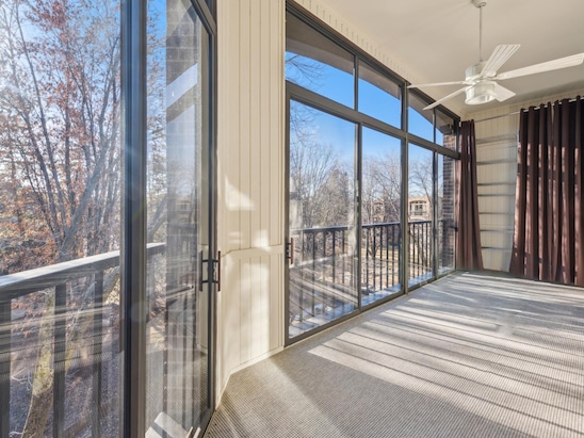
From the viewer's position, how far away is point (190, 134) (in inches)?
57.6

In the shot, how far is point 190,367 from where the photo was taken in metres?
1.49

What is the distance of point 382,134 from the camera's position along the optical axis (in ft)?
12.3

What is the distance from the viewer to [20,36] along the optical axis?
0.60m

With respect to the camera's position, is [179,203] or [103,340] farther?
[179,203]

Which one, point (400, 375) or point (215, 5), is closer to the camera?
point (215, 5)

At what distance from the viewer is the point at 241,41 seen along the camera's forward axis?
2.14m

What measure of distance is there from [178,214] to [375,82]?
3.28 meters

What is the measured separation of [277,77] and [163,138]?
1592 millimetres

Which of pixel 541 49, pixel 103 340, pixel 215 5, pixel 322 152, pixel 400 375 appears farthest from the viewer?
pixel 541 49

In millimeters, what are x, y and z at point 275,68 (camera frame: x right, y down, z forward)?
(-136, -1233, 2441)

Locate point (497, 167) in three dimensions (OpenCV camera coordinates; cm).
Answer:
(384, -96, 560)

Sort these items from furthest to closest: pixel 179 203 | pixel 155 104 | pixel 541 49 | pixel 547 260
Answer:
pixel 547 260 → pixel 541 49 → pixel 179 203 → pixel 155 104

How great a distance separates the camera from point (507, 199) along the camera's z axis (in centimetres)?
551

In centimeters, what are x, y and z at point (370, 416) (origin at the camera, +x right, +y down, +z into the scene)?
(46, 115, 174)

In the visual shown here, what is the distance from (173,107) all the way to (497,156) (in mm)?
6173

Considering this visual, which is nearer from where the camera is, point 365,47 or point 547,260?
point 365,47

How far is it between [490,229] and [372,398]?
5077 mm

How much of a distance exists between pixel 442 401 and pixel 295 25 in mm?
3176

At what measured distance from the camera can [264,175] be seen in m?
2.38

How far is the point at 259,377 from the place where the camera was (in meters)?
2.14

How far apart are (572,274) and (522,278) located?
0.64m

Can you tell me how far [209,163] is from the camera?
5.61ft
